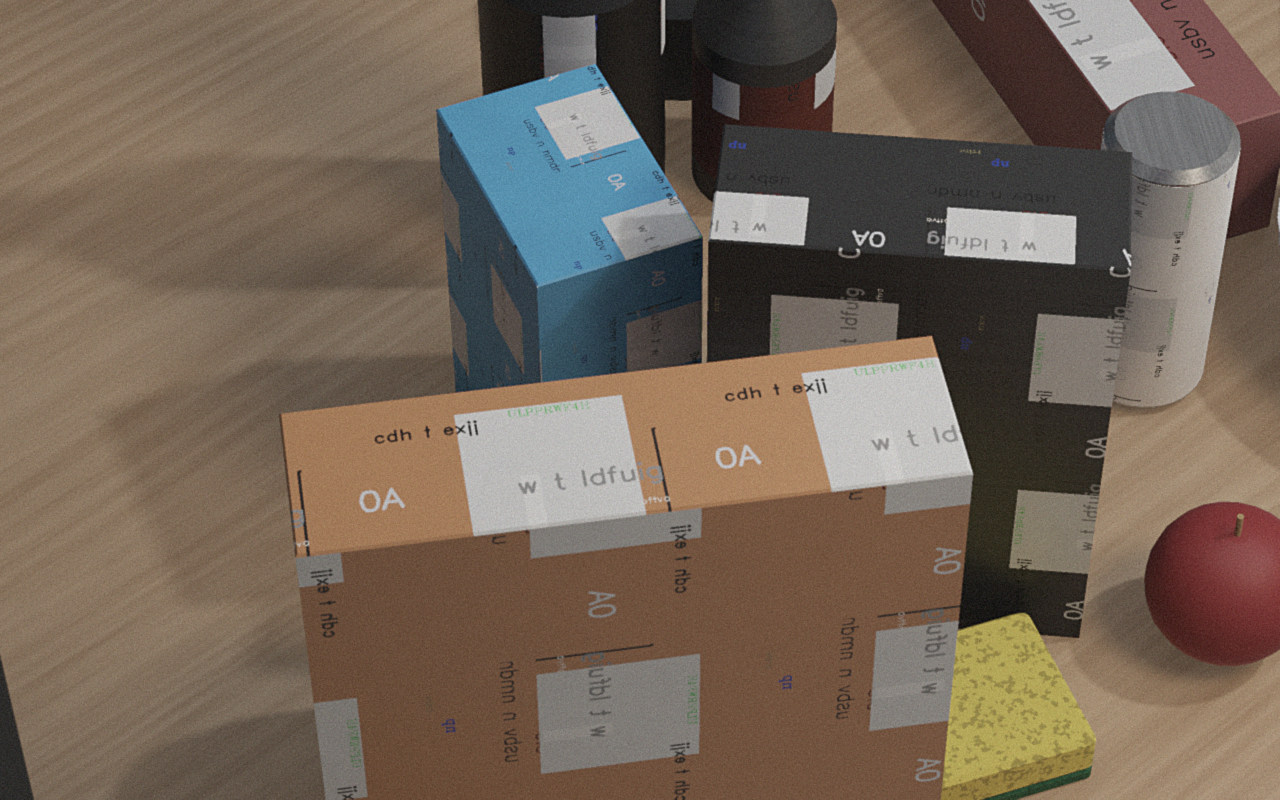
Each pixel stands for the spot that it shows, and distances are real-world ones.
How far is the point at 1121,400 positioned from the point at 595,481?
17.65 inches

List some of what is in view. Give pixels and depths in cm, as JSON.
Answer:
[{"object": "box", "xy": [562, 239], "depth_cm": 124.2}]

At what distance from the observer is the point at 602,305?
1247mm

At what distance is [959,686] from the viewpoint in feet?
4.17

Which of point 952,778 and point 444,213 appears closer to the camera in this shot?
point 952,778

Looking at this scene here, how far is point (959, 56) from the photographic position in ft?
5.08

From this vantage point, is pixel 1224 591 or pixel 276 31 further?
pixel 276 31

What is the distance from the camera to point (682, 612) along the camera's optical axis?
1.03 m

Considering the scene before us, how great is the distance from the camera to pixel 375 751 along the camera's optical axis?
41.41 inches

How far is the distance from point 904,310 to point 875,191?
0.04 m

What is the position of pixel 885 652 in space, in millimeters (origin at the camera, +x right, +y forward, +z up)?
(76, 1056, -78)

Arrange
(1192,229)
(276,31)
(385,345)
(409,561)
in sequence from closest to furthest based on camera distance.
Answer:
1. (409,561)
2. (1192,229)
3. (385,345)
4. (276,31)

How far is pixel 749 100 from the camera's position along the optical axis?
4.686 ft

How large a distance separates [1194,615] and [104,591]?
1.387ft

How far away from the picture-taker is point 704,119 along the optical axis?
1453 mm

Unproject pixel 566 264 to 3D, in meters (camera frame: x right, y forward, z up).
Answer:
(-0.027, 1.233, 0.049)

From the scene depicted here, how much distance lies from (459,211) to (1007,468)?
0.23 m

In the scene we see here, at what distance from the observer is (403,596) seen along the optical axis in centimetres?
100.0
